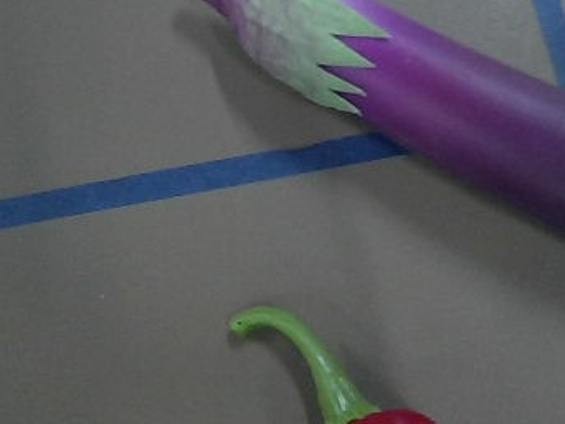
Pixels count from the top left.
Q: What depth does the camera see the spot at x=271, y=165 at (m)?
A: The image puts the spot at x=271, y=165 at a depth of 0.255 metres.
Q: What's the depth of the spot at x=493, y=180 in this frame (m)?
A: The distance from the camera to the spot at x=493, y=180 is 0.223 metres.
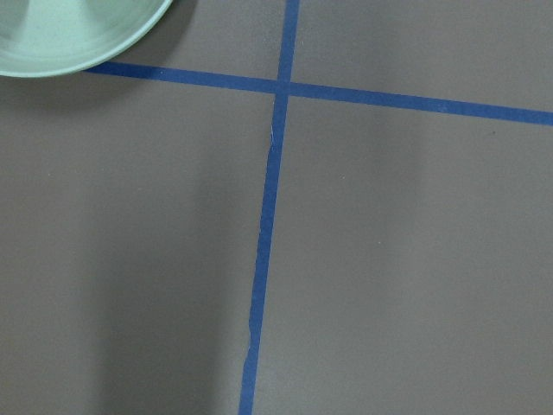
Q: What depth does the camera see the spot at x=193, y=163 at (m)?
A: The image puts the spot at x=193, y=163 at a depth of 0.301 metres.
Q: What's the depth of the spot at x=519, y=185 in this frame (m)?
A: The distance from the camera to the spot at x=519, y=185 is 0.307 metres.
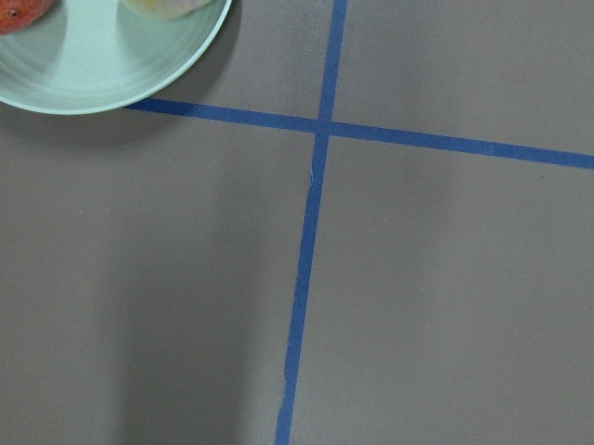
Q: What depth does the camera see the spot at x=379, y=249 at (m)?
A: The image puts the spot at x=379, y=249 at a depth of 0.314 metres.
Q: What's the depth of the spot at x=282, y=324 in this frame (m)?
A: The distance from the camera to the spot at x=282, y=324 is 0.311 metres.
